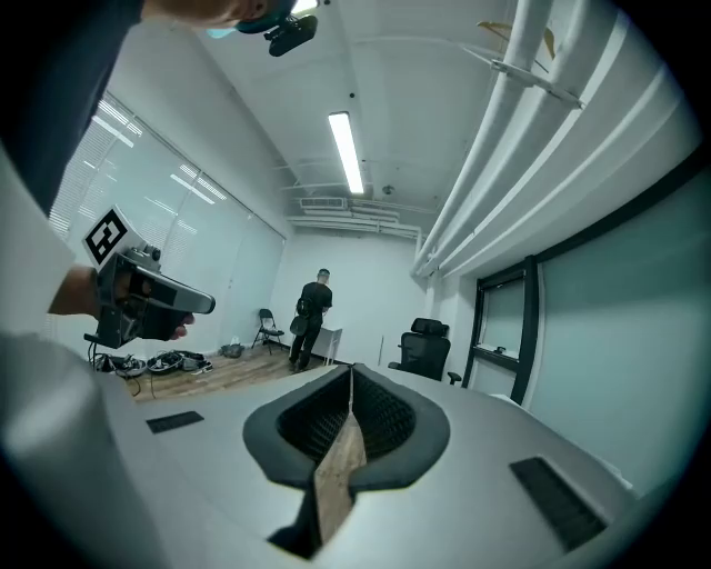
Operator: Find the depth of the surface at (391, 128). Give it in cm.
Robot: 168.3 cm
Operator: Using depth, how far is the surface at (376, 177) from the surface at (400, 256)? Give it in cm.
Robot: 160.0 cm
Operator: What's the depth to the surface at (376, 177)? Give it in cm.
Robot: 263.1 cm
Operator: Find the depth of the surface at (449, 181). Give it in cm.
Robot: 225.2 cm
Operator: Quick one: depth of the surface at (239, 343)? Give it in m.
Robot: 2.458 m
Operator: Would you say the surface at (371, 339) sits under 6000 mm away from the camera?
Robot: Yes
